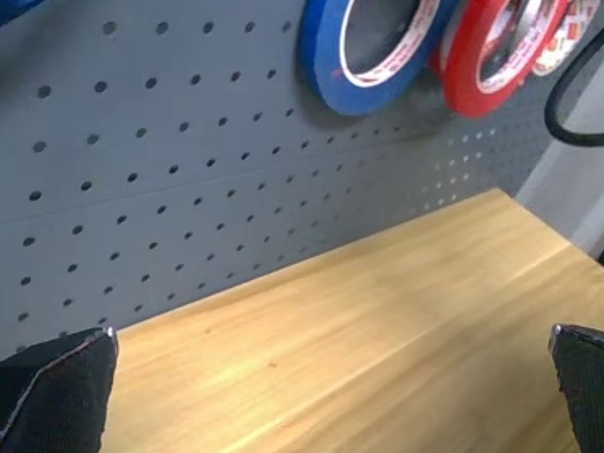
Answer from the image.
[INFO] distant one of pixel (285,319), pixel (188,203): Pixel (285,319)
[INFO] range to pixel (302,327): 16.4 in
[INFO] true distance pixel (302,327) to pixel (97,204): 6.8 in
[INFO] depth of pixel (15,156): 9.6 in
